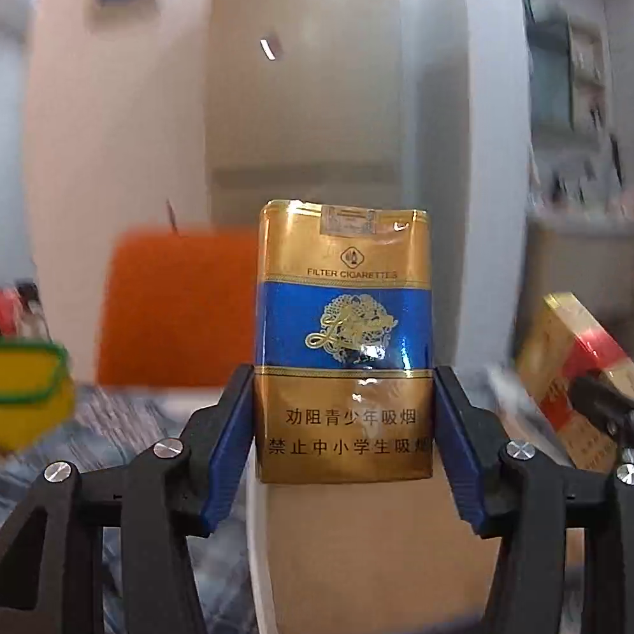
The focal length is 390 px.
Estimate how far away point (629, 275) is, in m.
1.415
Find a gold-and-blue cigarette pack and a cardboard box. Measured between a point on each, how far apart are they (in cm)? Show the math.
Gold-and-blue cigarette pack: pixel (343, 285), depth ≈ 11.5 cm
Cardboard box: pixel (566, 346), depth ≈ 17.2 cm
Gap across the image ≈ 11.8 cm
Depth gap = 17.2 − 11.5 = 5.7 cm
Total distance = √(gap across the image² + depth gap²) = √(11.8² + 5.7²) = 13.1 cm
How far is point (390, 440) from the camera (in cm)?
10.3
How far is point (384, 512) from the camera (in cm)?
27.2
